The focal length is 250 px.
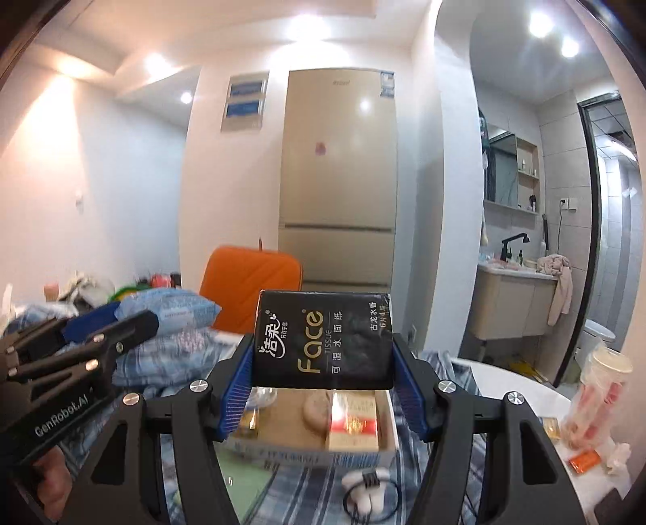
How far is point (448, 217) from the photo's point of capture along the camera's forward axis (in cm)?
108.7

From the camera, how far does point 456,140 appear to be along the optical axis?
1002 mm

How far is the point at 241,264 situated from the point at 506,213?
1822mm

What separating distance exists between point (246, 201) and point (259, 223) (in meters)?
0.18

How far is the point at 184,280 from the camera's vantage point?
5.660ft

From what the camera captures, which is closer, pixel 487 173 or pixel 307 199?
pixel 307 199

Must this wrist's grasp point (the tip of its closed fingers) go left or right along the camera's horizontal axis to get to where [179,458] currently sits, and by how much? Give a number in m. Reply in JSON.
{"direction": "left", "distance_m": 0.037}

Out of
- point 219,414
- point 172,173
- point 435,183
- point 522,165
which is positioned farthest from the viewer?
point 172,173

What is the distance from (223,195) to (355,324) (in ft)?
5.63

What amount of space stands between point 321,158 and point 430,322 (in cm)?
96.4

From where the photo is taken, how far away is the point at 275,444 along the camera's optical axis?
20.3 centimetres

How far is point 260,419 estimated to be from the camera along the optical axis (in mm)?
278

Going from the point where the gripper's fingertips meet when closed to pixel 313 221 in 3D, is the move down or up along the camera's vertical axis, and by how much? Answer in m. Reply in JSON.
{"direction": "up", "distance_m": 0.256}

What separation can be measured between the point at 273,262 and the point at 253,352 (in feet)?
1.59

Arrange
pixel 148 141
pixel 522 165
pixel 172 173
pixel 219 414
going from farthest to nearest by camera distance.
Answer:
pixel 172 173
pixel 148 141
pixel 522 165
pixel 219 414

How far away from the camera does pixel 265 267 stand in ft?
1.92

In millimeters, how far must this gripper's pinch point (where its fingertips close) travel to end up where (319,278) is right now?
983

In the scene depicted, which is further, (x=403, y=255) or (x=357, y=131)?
(x=403, y=255)

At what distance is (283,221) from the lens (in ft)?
3.53

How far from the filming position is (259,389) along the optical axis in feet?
0.97

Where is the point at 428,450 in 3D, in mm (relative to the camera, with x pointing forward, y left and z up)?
(221, -127, -214)

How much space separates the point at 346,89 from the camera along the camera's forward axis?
92.9 cm

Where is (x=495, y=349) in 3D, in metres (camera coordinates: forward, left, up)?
(1.619, -1.429, -0.636)

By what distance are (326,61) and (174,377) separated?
1.99 metres

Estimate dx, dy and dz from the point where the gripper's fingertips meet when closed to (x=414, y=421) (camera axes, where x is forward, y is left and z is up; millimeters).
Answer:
(-59, -30, -15)

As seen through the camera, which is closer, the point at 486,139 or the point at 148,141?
the point at 486,139

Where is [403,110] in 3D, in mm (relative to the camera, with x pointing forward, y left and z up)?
(1384, -557, 1122)
